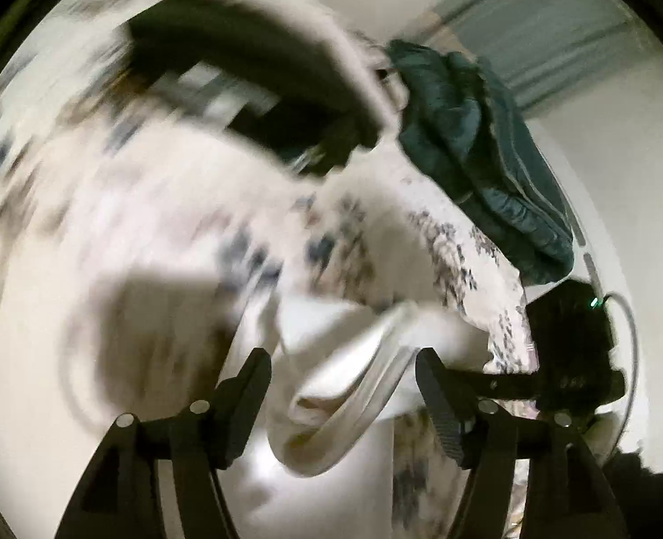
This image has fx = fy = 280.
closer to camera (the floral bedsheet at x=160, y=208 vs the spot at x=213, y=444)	the spot at x=213, y=444
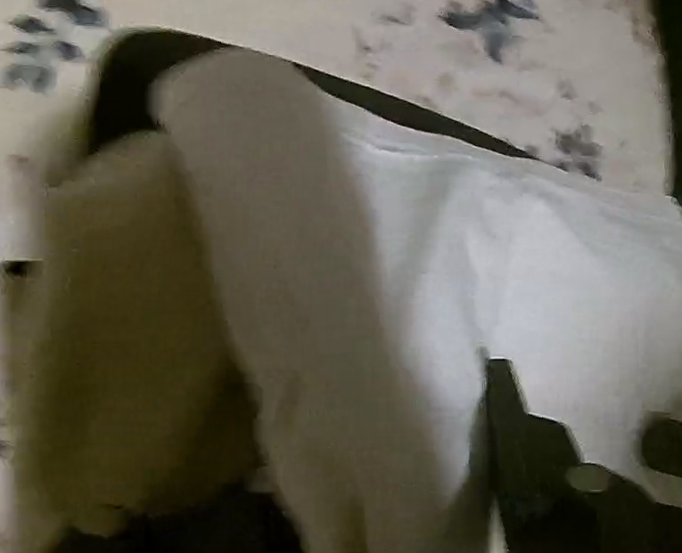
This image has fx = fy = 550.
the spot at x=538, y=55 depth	16.6 in
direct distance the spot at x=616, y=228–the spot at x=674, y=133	16.5 in
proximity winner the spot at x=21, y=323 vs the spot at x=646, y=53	the spot at x=21, y=323
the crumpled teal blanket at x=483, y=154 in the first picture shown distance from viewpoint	19.1 in
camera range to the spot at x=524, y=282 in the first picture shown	34.1 in
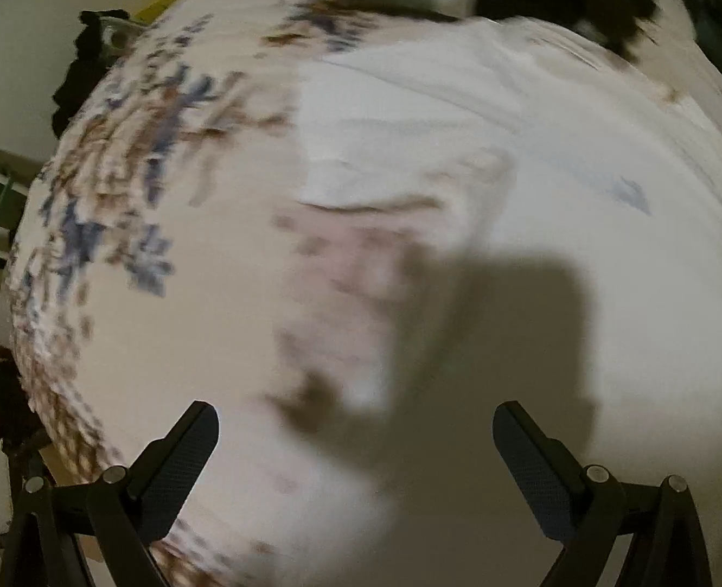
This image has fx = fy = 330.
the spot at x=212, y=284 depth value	7.8 in
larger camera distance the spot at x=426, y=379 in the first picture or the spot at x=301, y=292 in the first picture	the spot at x=301, y=292 in the first picture
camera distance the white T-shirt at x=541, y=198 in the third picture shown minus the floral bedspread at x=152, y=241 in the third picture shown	-2.2 in
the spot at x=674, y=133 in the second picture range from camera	18.8 in
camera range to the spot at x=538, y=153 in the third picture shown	6.8 in
